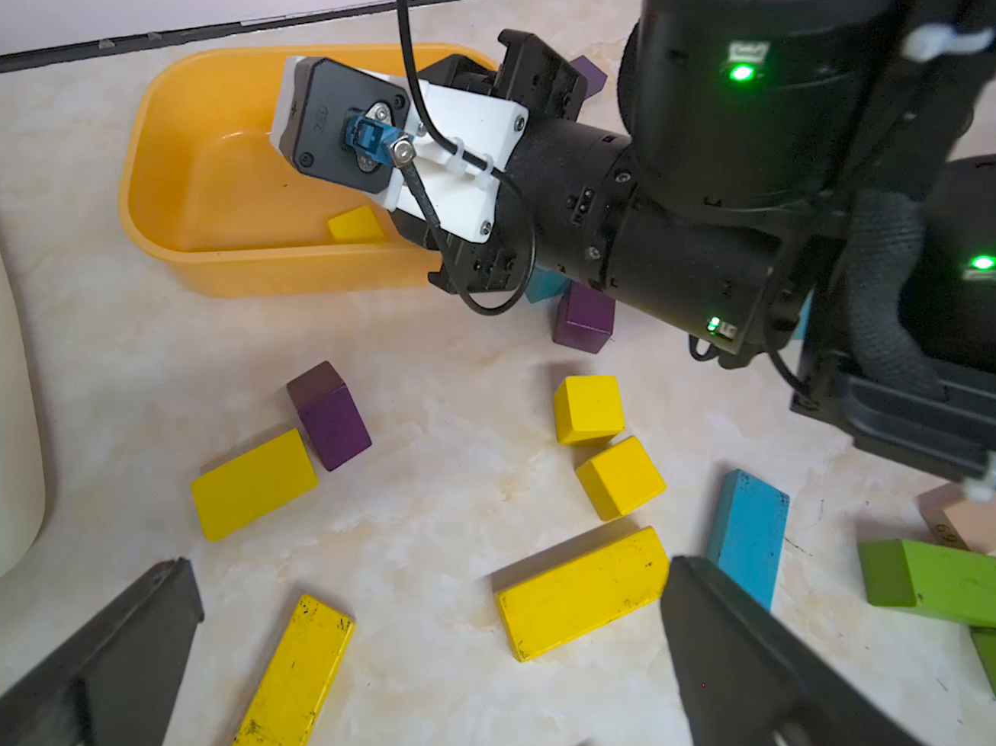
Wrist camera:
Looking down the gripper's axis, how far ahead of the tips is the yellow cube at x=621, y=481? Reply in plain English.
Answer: The approach-axis offset between the TCP and the yellow cube at x=621, y=481 is 13.7 cm.
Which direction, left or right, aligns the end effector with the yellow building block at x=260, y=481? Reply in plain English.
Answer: The yellow building block at x=260, y=481 lies to the gripper's left.
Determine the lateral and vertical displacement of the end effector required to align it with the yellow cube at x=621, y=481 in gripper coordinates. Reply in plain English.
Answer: Aligning the claw with the yellow cube at x=621, y=481 in the gripper's frame takes 10.2 cm right and 11.2 cm down.
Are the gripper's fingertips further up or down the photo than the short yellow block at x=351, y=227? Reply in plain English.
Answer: The gripper's fingertips are further down in the photo.
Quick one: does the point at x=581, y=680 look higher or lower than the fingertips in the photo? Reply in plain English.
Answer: In the photo, the point at x=581, y=680 appears lower than the fingertips.
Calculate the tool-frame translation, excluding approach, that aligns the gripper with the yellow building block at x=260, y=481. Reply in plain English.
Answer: The in-plane displacement from the gripper axis to the yellow building block at x=260, y=481 amounts to 8.9 cm left and 11.6 cm down.
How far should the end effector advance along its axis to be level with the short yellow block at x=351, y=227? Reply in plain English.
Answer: Along the tool axis, the short yellow block at x=351, y=227 sits beyond the tool tip by 24.5 cm.
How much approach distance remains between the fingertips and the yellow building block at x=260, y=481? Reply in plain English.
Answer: In the pointing direction, the distance still to close between the jaws and the yellow building block at x=260, y=481 is 14.1 cm.
